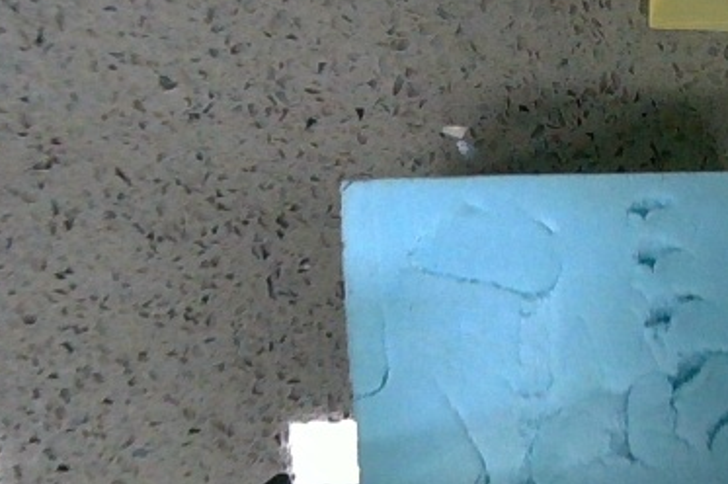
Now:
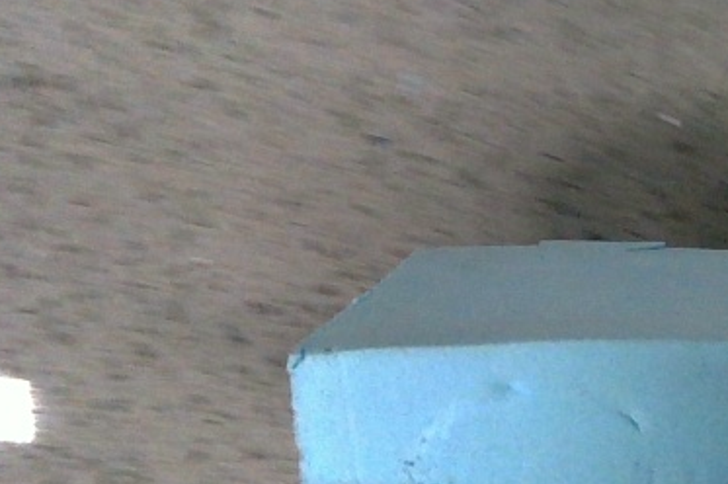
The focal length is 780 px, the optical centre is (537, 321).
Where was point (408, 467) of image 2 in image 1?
moved
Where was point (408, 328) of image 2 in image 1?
moved
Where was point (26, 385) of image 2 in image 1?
out of view
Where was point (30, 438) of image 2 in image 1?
out of view
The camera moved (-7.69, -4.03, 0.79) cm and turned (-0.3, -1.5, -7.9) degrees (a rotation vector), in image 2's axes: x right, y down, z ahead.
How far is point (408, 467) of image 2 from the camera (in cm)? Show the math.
Same point in image 1: it moved, so can't triangulate
Depth by eye: about 6.0 cm
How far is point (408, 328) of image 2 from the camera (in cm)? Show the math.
Same point in image 1: it moved, so can't triangulate
Depth by eye: about 6.3 cm
